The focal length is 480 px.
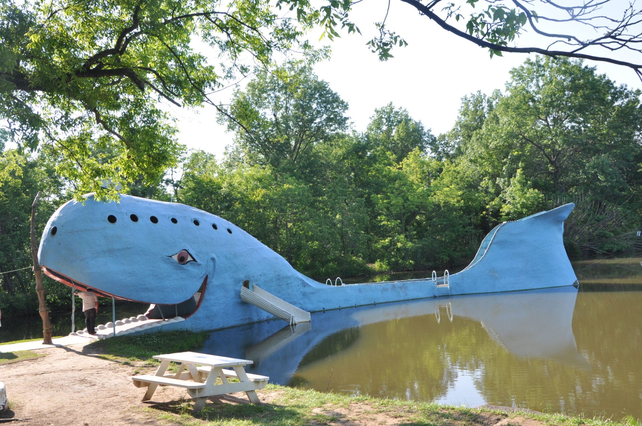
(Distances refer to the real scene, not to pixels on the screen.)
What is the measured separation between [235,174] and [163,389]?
87.6ft

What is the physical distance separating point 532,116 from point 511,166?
4.16 m

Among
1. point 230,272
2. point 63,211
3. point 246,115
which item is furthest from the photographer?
point 230,272

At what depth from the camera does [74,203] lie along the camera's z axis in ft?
40.7

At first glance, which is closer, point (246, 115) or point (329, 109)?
point (246, 115)

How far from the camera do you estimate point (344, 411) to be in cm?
598

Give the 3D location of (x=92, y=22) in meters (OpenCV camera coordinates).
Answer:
(-4.31, -3.60, 9.07)

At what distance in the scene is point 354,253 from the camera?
35.1m

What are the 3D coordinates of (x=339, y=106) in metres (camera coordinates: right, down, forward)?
(1.63, -9.36, 42.31)

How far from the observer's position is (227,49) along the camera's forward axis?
10273 mm

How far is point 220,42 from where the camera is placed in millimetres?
10336

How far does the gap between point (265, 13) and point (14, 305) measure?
20965 millimetres

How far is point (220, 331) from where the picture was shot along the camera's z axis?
46.9ft

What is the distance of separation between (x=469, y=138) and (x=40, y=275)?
4911 cm

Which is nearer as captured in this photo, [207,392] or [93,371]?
[207,392]

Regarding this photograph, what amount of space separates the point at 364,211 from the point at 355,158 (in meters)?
6.93

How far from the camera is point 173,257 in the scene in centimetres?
1345

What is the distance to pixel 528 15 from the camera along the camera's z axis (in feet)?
13.7

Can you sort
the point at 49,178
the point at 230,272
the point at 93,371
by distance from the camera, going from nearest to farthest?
1. the point at 93,371
2. the point at 230,272
3. the point at 49,178

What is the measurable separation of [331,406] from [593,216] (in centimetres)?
3718

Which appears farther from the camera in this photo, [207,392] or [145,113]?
[145,113]

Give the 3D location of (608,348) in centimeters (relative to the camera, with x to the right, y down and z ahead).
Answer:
(633, 300, 1060)

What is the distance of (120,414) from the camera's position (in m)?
5.82
